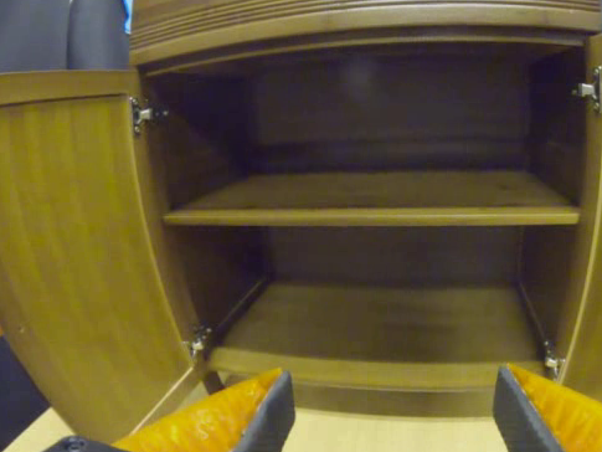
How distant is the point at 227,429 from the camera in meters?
0.109

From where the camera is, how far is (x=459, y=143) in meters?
0.685

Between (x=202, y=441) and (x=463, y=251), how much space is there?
0.771 m

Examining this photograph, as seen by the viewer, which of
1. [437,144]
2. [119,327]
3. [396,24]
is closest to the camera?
[396,24]

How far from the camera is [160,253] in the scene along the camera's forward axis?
1.766ft

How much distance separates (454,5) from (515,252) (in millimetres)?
615

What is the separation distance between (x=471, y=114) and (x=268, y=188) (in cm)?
40.3

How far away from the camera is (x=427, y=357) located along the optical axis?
571 mm

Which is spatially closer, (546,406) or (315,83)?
(546,406)

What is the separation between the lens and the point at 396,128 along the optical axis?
711 mm

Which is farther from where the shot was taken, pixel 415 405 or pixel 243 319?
pixel 243 319

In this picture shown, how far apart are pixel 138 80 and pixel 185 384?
1.634 feet

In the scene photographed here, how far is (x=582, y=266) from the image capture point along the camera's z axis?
1.171ft

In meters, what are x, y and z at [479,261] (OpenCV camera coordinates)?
(0.375, 0.087, 0.772)

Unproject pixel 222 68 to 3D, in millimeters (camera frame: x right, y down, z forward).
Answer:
(-125, -255, 531)

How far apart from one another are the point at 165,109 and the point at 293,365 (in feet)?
1.561

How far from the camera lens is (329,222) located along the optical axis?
44.4 cm

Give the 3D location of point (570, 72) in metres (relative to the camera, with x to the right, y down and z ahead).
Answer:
(0.308, -0.212, 0.355)

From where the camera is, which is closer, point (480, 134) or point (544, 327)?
point (544, 327)

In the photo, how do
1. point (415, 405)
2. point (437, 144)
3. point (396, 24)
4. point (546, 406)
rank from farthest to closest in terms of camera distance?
point (437, 144) → point (415, 405) → point (396, 24) → point (546, 406)

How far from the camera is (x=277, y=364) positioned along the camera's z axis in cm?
60.2

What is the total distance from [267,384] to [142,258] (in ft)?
1.360

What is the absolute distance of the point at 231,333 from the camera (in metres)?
0.712
